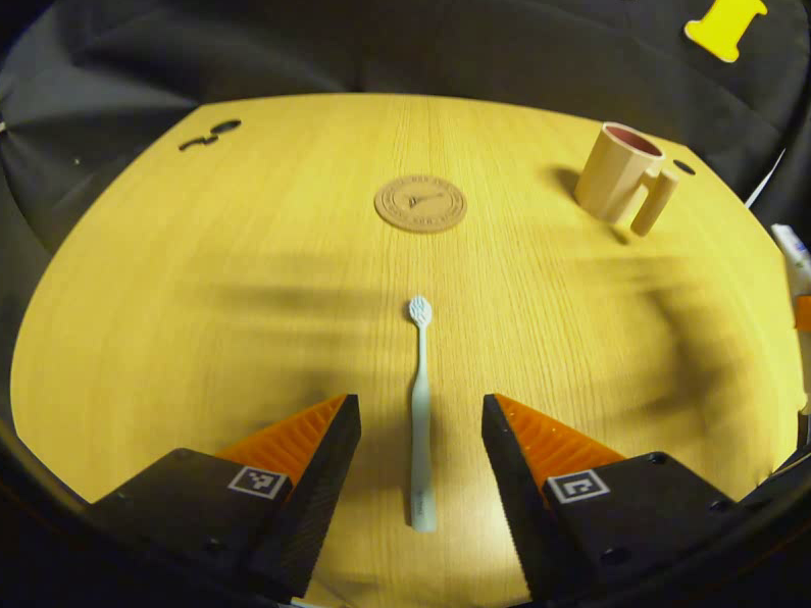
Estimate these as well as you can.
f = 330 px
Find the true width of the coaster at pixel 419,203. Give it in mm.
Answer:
89 mm
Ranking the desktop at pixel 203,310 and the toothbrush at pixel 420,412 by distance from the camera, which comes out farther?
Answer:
The desktop
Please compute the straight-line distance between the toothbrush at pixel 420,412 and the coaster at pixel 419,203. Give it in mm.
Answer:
208 mm
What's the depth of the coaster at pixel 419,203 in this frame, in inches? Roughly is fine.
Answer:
12 in
